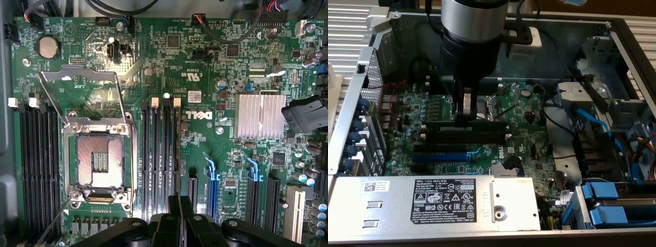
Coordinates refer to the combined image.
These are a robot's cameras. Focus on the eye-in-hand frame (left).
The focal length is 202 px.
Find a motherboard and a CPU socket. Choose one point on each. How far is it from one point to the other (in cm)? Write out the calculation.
Motherboard: at (205, 155), depth ≈ 20.7 cm
CPU socket: at (100, 162), depth ≈ 20.9 cm
Gap across the image ≈ 10.9 cm
Depth gap = 20.9 − 20.7 = 0.2 cm
Straight-line distance = √(gap across the image² + depth gap²) = √(10.9² + 0.2²) = 10.9 cm
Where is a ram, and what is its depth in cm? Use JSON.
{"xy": [178, 186], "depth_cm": 20.8}
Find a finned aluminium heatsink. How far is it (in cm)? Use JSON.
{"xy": [259, 116], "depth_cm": 19.1}
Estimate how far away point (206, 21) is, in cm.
19.5
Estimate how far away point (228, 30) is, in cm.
19.5
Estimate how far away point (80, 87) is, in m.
0.204
